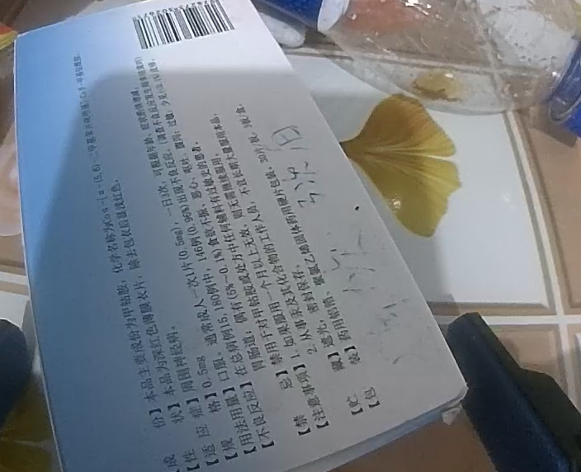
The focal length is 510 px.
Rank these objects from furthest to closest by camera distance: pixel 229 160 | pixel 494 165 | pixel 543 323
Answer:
pixel 494 165 → pixel 543 323 → pixel 229 160

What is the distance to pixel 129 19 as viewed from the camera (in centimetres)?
13.2

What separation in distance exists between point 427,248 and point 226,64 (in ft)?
0.255

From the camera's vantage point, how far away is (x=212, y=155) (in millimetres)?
108

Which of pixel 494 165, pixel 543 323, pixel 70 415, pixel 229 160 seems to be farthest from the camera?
pixel 494 165

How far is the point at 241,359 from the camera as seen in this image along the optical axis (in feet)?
0.287

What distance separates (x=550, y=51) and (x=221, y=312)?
0.398 ft

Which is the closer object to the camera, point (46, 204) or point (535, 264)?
point (46, 204)

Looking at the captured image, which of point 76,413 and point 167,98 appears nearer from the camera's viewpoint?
point 76,413

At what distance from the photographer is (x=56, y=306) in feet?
0.295

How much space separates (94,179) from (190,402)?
0.052 m

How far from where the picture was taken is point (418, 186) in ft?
0.519

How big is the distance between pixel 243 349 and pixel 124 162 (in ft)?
0.159

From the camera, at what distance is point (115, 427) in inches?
3.13

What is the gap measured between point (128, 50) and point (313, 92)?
2.87 inches

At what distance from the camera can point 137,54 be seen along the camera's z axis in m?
0.124

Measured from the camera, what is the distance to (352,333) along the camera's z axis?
9.1cm

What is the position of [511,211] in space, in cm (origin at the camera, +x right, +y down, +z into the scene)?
(7.2, -0.7, 15.5)

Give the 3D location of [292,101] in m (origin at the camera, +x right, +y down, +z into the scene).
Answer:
(0.001, -0.032, 0.119)

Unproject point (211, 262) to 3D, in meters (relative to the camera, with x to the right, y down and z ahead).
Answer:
(-0.015, 0.005, 0.096)

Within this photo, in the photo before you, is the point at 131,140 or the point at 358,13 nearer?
the point at 131,140

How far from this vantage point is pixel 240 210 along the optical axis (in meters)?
0.102

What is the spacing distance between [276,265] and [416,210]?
0.235ft
